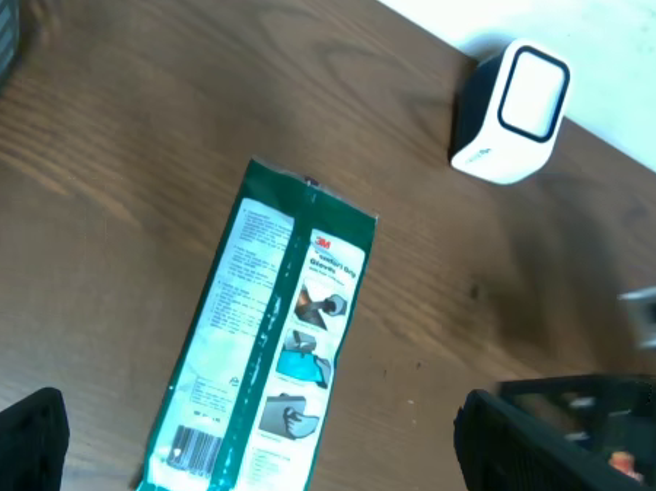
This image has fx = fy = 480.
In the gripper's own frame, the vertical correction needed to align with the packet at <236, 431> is 22.1 centimeters down.
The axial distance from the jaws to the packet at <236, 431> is 20.0 centimeters.
